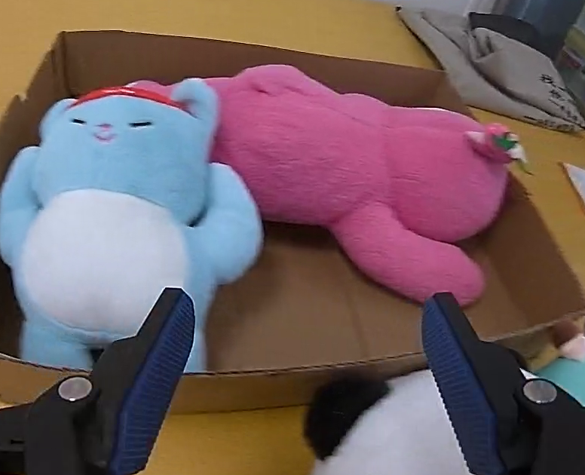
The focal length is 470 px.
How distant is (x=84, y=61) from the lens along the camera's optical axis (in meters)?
0.405

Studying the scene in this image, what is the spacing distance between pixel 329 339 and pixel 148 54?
0.315 meters

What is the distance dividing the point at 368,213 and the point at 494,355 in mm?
268

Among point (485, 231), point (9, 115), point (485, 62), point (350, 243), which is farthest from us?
point (485, 62)

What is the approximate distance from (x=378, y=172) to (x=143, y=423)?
29.8 cm

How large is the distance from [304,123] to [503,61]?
0.502 m

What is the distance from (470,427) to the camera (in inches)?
3.26

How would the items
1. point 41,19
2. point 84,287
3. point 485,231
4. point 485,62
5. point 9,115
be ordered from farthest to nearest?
point 485,62 → point 41,19 → point 485,231 → point 9,115 → point 84,287

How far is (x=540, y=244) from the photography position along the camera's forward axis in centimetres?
37.2

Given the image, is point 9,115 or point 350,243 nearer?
point 9,115

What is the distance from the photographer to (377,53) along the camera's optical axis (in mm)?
705

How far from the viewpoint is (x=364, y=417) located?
219 mm

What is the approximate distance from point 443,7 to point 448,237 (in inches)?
31.53

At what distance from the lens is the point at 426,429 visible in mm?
197

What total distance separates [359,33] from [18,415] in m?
0.786

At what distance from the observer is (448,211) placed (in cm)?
36.3

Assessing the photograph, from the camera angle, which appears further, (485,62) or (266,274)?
(485,62)

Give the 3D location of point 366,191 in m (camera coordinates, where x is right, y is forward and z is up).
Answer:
(0.056, 0.351, 0.034)

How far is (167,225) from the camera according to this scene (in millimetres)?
253

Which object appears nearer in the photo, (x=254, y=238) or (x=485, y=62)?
(x=254, y=238)

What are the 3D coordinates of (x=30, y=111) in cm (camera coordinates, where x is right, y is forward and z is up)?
(-21.4, 32.2, 9.4)

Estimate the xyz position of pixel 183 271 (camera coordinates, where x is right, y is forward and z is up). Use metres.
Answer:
(-0.060, 0.251, -0.020)

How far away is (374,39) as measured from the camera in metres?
0.738
